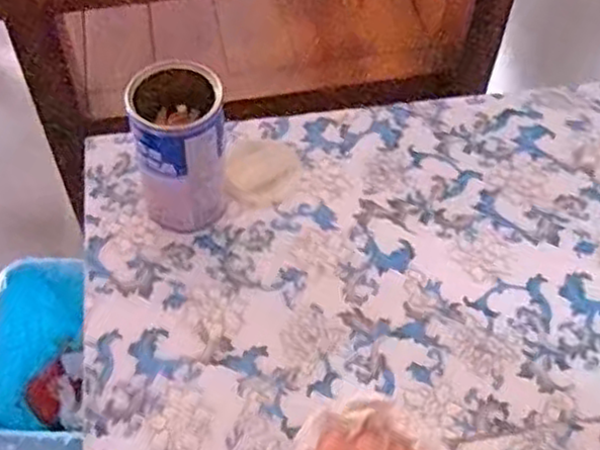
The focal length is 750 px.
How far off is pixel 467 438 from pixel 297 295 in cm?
14.8

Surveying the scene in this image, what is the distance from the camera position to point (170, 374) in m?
0.51

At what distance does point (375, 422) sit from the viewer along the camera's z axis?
18.91 inches

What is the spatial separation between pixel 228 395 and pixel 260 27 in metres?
0.55

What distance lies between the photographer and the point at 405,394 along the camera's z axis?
1.675 feet

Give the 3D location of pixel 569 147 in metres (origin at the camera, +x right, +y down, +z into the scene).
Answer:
(0.226, -0.066, 0.640)

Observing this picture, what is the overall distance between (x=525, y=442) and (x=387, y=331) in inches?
4.41

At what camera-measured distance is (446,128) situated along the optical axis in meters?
0.65

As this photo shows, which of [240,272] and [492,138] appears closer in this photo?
[240,272]

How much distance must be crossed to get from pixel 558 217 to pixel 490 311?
0.350 feet

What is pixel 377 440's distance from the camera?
1.559ft

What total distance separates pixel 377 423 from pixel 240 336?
0.370 ft

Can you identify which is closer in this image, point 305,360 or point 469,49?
point 305,360

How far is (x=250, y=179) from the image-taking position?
60.8 cm

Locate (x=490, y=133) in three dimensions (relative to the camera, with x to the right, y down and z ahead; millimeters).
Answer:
(163, -79, 647)

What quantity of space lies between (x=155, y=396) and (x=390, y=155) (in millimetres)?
275

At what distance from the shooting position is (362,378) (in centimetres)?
51.7

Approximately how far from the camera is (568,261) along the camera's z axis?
57.5cm

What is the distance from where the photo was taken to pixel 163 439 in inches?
19.14

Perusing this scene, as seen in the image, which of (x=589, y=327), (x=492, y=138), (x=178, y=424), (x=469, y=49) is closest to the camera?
(x=178, y=424)

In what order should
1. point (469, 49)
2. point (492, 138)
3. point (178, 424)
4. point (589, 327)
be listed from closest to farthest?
point (178, 424)
point (589, 327)
point (492, 138)
point (469, 49)

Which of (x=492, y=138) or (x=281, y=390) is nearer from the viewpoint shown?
(x=281, y=390)

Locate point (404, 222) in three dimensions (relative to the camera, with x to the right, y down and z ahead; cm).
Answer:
(8.1, -0.2, 58.8)
